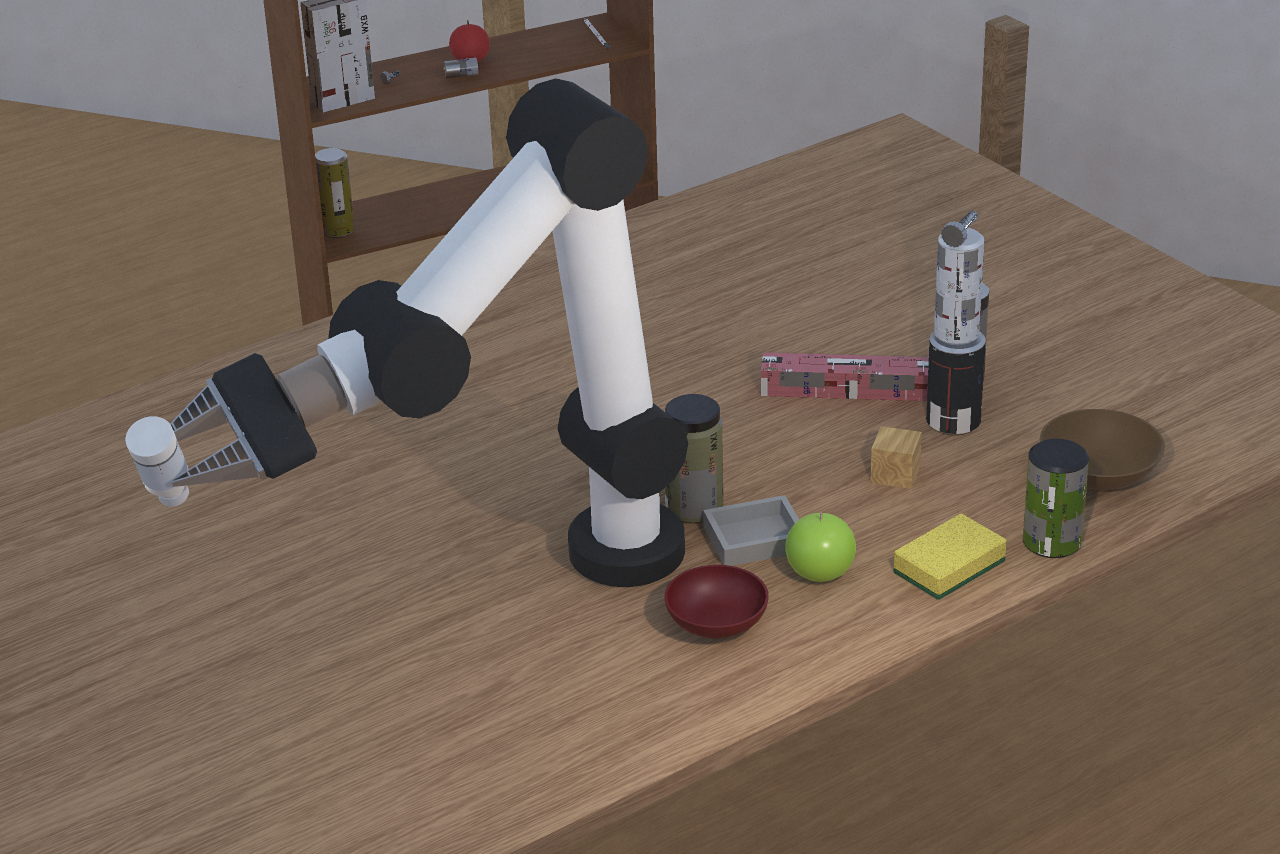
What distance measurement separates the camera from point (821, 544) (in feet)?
8.738

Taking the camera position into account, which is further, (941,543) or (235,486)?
(235,486)

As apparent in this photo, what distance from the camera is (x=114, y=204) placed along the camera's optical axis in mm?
5440

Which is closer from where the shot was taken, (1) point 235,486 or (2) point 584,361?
(2) point 584,361

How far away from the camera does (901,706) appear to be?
3.916 metres

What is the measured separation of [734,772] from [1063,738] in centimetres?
52.2

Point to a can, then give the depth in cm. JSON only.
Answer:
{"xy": [955, 385], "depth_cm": 290.1}

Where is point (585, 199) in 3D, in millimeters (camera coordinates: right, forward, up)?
(-54, 2422, 225)

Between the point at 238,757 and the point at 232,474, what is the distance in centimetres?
32.9

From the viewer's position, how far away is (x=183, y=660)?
8.605ft

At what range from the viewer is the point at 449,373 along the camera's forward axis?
2379 mm

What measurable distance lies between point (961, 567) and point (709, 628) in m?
0.297

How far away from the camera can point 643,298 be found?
3.240 meters

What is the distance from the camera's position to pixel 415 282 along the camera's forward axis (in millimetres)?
2386

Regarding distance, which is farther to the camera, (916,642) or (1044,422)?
(1044,422)

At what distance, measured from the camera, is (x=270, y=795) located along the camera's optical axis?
2.438 meters

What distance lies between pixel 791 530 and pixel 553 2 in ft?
9.062

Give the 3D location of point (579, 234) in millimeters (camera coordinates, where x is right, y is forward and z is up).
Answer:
(-61, 2475, 195)

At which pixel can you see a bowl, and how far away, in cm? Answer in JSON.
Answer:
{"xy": [1110, 445], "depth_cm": 289.7}
